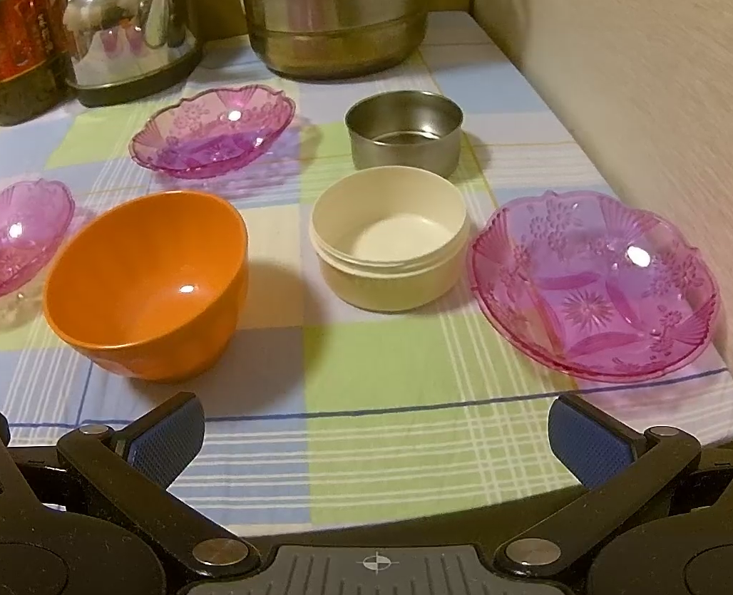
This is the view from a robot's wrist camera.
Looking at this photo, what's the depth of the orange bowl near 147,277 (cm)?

39.0 cm.

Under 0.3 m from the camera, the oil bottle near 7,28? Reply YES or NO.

NO.

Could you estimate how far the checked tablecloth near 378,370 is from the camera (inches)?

13.6 in.

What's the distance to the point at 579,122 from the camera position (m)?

0.531 m.

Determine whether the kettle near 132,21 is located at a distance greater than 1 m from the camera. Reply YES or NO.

NO.

